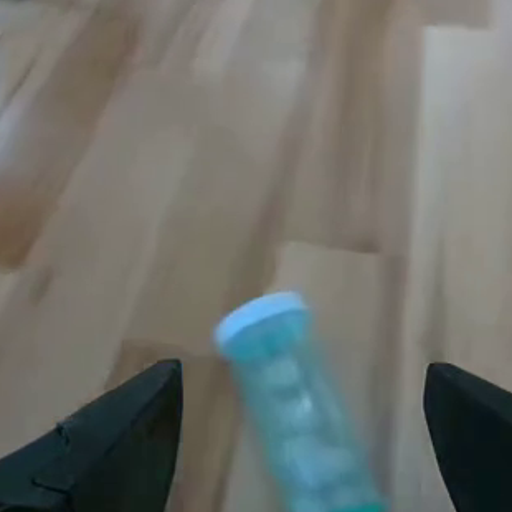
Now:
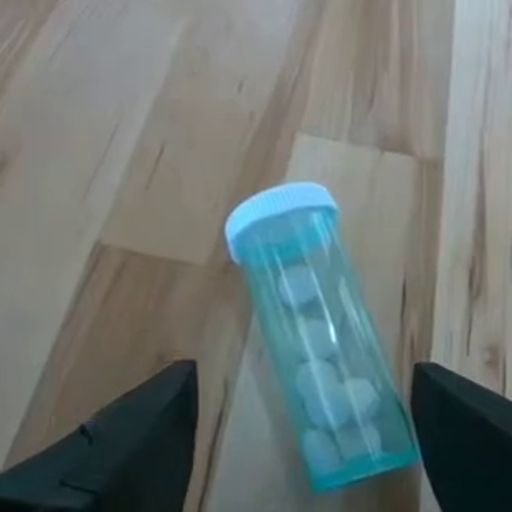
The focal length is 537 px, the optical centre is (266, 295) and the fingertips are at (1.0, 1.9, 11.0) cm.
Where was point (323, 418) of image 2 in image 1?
[307, 482]
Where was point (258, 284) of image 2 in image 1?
[248, 379]
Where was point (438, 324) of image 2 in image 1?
[405, 398]
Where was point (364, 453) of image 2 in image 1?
[341, 507]
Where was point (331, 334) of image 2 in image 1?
[311, 414]
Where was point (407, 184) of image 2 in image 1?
[375, 279]
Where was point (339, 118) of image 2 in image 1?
[319, 223]
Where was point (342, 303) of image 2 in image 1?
[319, 389]
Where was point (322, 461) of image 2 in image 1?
out of view
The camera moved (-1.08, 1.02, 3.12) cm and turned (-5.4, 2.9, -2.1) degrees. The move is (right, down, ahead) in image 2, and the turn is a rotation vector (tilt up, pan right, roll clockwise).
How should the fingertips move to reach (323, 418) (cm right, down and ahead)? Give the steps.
In image 1: (307, 482)
Lens distortion: small
Without the rotation = (307, 482) rotated by (5.4, -2.9, 2.1) degrees = (273, 427)
Disparity in x = 273 − 323 = -50 px
Pixels from centre = 273 − 266 = 7 px
Depth = (focal length × move right − pixels from centre × move ahead) / disparity = (537 × (-1.08) − 7 × 3.12) / (-50) = (-579.96 − 21.84) / (-50) = -601.8 / (-50) = 12.0 cm
Right of the camera = (x − centre x) × depth / focal length = (323 − 266) × 12.0 / 537 = 1.3 cm
Down from the camera = (y − centre y) × depth / focal length = (418 − 295) × 12.0 / 537 = 2.7 cm
From the fingertips = (right, down, depth) − fingertips = (1.3, 2.7, 12.0) − (1.0, 1.9, 11.0) = (0.3, 0.8, 1.0) cm
Between the fingers? maybe
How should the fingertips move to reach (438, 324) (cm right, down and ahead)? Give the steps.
In image 1: (405, 398)
Lens distortion: small
Without the rotation = (405, 398) rotated by (5.4, -2.9, 2.1) degrees = (372, 350)
Disparity in x = 372 − 438 = -66 px
Pixels from centre = 372 − 266 = 106 px
Depth = (focal length × move right − pixels from centre × move ahead) / disparity = (537 × (-1.08) − 106 × 3.12) / (-66) = (-579.96 − 330.72) / (-66) = -910.68 / (-66) = 13.8 cm
Right of the camera = (x − centre x) × depth / focal length = (438 − 266) × 13.8 / 537 = 4.4 cm
Down from the camera = (y − centre y) × depth / focal length = (324 − 295) × 13.8 / 537 = 0.7 cm
From the fingertips = (right, down, depth) − fingertips = (4.4, 0.7, 13.8) − (1.0, 1.9, 11.0) = (3.4, -1.2, 2.8) cm
Between the fingers? no
